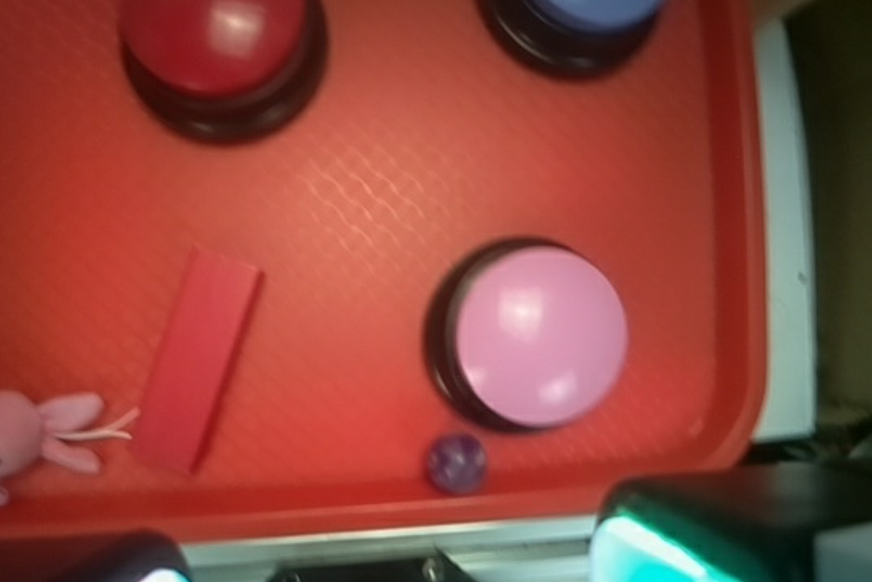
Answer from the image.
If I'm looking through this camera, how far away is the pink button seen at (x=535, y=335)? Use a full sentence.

The distance between the lens and the pink button seen at (x=535, y=335) is 0.209 m.

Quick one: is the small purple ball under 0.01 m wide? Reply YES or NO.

NO

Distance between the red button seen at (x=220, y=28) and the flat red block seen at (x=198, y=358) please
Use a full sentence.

Measured point to point, the red button seen at (x=220, y=28) and the flat red block are 0.125 m apart.

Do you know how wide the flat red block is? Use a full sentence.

To grasp the flat red block, the gripper must open about 0.030 m.

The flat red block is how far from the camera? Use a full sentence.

The flat red block sits 0.216 m from the camera.

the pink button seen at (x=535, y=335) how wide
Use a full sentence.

The span of the pink button seen at (x=535, y=335) from edge to edge is 0.072 m.

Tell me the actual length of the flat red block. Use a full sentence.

The maximum extent of the flat red block is roughly 0.091 m.

